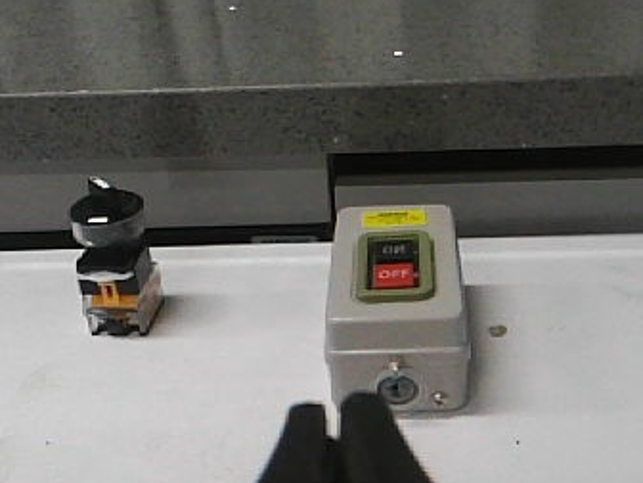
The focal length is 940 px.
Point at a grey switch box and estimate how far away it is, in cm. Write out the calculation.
Location: (395, 313)
Endpoints: (326, 309), (465, 309)
Apparent span = 465 − 326 = 139 px
Real span ≈ 5.6 cm
Distance from the camera = focal length × real span ÷ apparent span = 940 × 5.6 ÷ 139 = 37.9 cm
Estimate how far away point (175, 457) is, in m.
0.385
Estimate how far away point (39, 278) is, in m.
0.520
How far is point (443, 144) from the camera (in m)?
0.493
